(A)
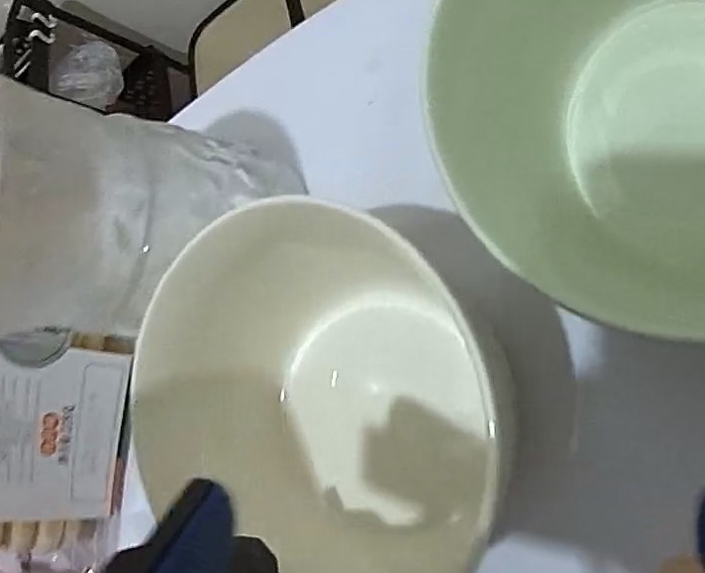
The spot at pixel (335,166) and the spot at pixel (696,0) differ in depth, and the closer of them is the spot at pixel (696,0).
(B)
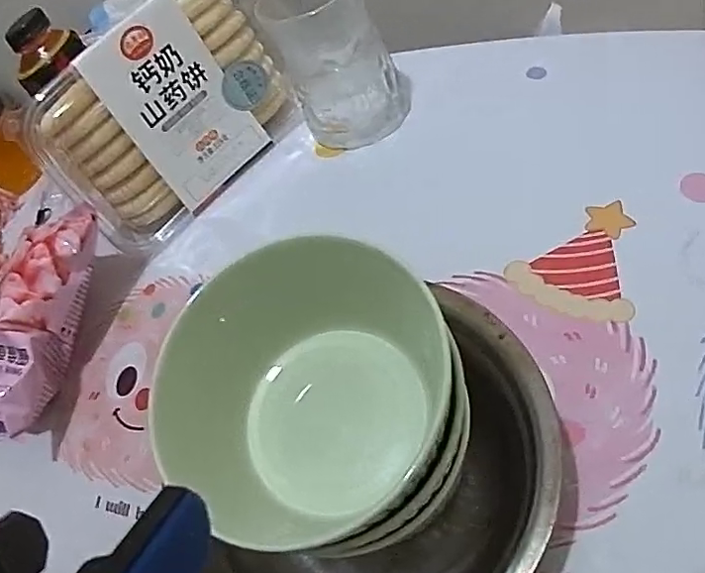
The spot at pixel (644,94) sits 0.376 m from the camera.
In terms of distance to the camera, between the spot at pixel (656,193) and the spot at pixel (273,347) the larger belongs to the spot at pixel (656,193).
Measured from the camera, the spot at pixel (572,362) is 0.295 m away.
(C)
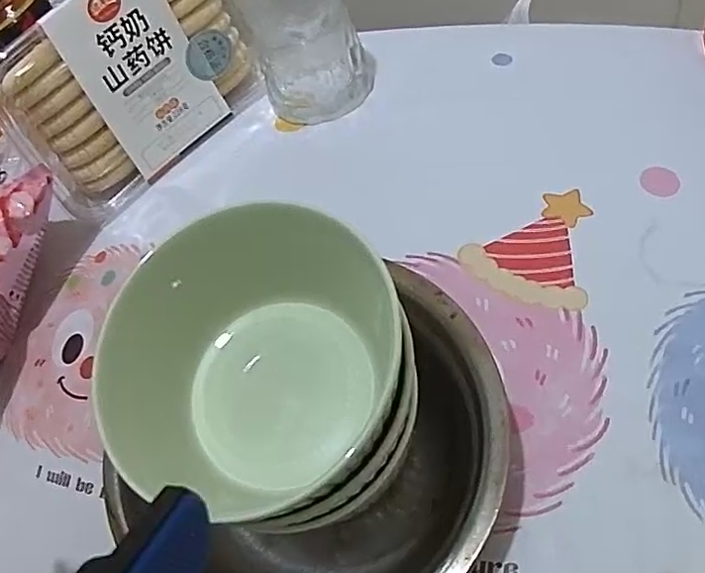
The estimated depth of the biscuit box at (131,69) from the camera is 0.394 m.
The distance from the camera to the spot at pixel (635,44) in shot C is 0.404 m.
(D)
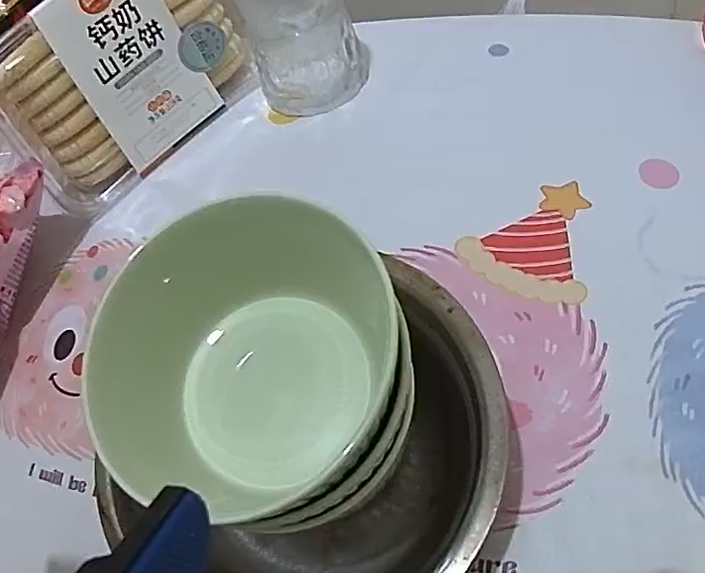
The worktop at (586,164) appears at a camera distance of 0.344 m.
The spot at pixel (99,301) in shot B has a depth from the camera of 0.449 m.
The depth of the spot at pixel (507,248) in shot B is 0.345 m.
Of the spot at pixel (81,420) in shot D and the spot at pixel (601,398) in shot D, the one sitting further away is the spot at pixel (81,420) in shot D.
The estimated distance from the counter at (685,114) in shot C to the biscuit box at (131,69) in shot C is 0.384 m.
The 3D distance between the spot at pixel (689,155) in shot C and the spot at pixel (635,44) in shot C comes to 0.123 m.
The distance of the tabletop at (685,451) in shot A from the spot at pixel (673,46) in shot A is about 0.116 m.
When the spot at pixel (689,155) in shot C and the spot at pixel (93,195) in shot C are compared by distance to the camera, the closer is the spot at pixel (689,155) in shot C.
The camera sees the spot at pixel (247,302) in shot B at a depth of 0.252 m.
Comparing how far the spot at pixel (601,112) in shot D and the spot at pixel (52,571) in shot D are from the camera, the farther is the spot at pixel (601,112) in shot D.
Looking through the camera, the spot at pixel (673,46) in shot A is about 0.148 m away.
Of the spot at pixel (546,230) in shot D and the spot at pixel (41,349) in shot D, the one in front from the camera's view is the spot at pixel (546,230) in shot D.
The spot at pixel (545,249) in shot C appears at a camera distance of 0.327 m.
